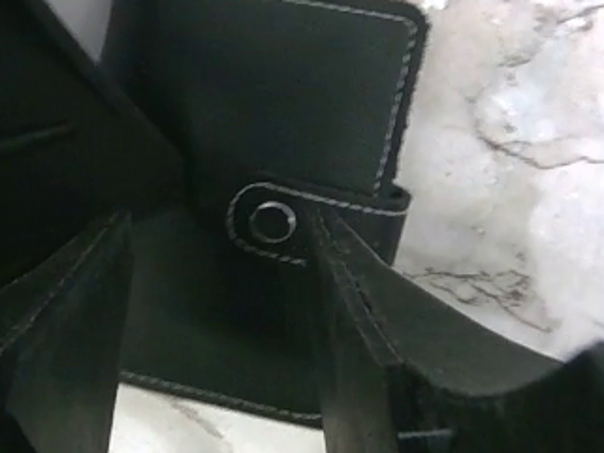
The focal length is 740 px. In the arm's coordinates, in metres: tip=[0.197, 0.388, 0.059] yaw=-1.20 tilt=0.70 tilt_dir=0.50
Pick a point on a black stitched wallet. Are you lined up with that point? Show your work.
Black stitched wallet: at (277, 83)
Going straight down, the gripper lands at: (228, 200)
Offset right in the picture ≈ 0.011 m
Offset up in the picture ≈ 0.027 m
Picture right, in the arm's axes = (cos(yaw), sin(yaw)) = (cos(-1.20), sin(-1.20)) = (0.362, -0.932)
Picture up, in the arm's axes = (-sin(yaw), cos(yaw)) = (0.932, 0.362)
Move = offset right × picture right + offset up × picture up = 0.011 × (0.362, -0.932) + 0.027 × (0.932, 0.362) = (0.029, 0.000) m
New position = tip + move = (0.197, 0.388) + (0.029, 0.000) = (0.226, 0.388) m
Length of the move = √(0.029² + 0.000²) = 0.029 m
Lined up (within 0.02 m)? 0.029 ≥ 0.02, so no
